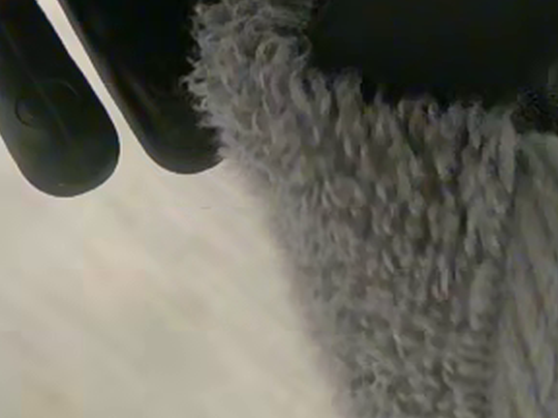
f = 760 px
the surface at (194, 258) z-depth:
52.5 centimetres
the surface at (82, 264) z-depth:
51.5 centimetres
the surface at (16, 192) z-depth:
52.6 centimetres
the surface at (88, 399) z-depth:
49.0 centimetres
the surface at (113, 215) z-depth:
52.8 centimetres
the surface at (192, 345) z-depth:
50.7 centimetres
